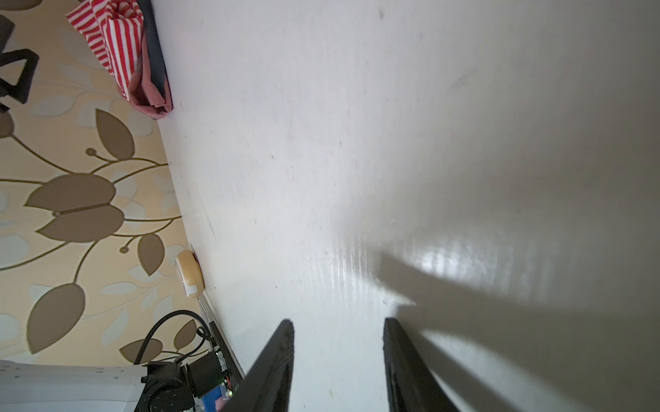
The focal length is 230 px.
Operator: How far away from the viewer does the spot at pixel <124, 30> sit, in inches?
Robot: about 11.8 in
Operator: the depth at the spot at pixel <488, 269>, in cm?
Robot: about 6.4 cm
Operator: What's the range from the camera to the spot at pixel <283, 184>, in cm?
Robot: about 13.2 cm
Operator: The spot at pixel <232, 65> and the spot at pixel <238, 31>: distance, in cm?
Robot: about 2.1 cm
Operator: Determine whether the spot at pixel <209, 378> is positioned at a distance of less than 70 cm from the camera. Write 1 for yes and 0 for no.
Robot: 1
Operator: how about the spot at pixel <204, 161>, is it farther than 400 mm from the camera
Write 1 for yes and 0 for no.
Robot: 0
